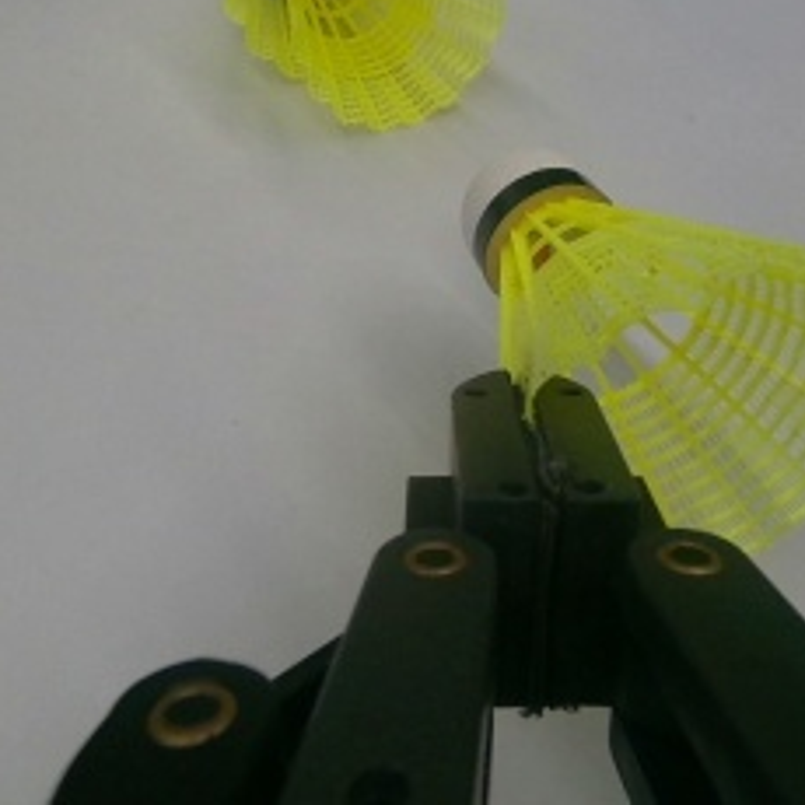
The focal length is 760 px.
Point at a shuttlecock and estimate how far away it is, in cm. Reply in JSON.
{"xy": [372, 29], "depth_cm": 22.9}
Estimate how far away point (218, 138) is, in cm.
20.6
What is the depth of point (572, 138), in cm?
22.7
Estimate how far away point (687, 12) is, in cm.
28.5
